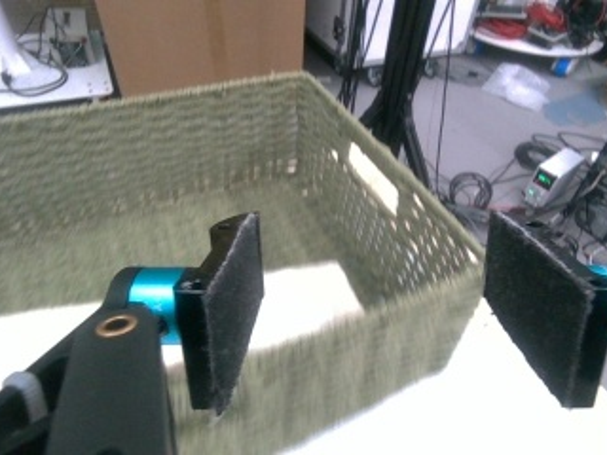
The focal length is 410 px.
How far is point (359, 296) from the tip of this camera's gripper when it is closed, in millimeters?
244

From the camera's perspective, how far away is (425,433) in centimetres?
27.6

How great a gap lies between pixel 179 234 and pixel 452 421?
0.911 ft

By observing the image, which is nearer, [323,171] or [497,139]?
[323,171]

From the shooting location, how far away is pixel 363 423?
0.28 metres

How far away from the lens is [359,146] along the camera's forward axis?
1.091ft

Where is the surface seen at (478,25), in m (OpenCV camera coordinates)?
(1.034, -1.191, 2.349)

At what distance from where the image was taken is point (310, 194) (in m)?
0.43

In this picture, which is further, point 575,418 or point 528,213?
point 528,213

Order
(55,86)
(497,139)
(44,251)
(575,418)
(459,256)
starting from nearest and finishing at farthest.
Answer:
(459,256) → (575,418) → (44,251) → (55,86) → (497,139)

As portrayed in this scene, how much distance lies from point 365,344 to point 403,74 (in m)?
1.07

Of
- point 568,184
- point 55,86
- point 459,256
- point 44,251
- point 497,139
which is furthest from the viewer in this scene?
point 497,139

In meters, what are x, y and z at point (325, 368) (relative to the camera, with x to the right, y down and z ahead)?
(0.012, 0.073, 0.213)

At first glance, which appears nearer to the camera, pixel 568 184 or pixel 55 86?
pixel 568 184

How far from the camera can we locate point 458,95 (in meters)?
2.05

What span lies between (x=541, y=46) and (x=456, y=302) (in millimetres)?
2584

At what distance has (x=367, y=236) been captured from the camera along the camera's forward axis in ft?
1.17

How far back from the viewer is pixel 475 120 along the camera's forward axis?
1.89m

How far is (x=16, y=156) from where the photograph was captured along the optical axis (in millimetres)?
331

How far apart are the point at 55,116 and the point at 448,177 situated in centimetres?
146.4

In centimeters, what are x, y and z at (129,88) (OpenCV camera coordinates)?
(-64.2, -51.9, 157.3)

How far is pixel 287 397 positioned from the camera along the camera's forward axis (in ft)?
0.71

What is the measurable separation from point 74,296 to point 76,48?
69.50 inches

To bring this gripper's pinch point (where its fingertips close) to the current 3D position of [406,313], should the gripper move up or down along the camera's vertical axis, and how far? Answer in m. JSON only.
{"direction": "down", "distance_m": 0.038}

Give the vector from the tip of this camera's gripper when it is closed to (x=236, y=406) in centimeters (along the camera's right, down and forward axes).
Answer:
(-4.8, 7.8, 8.5)

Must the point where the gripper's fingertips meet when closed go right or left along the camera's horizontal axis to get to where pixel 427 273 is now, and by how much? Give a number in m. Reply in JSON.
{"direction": "right", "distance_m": 0.071}

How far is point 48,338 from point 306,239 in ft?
0.71
